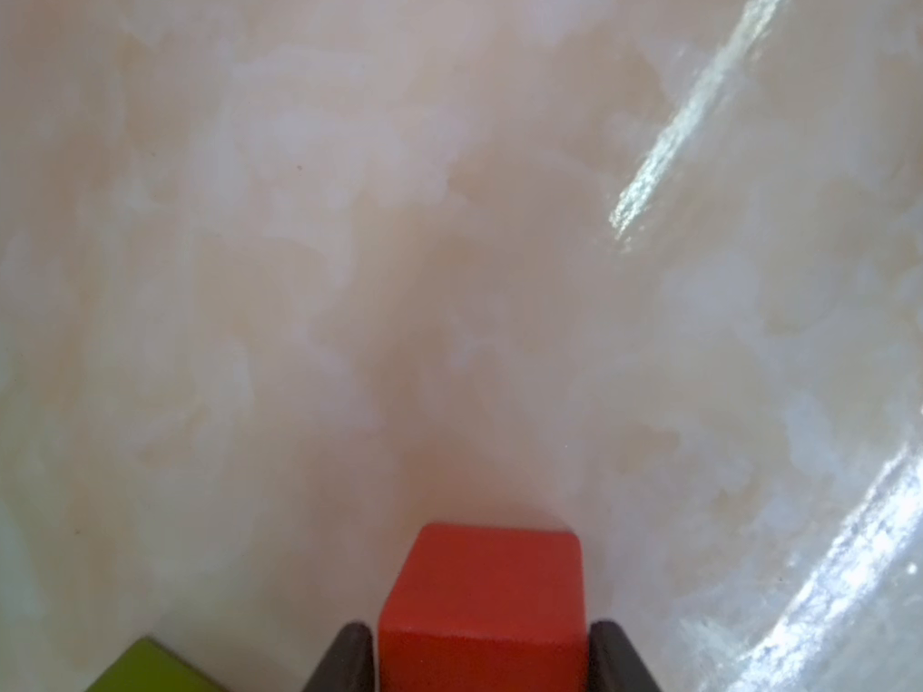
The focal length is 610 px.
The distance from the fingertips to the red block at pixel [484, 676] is 1.3 centimetres.
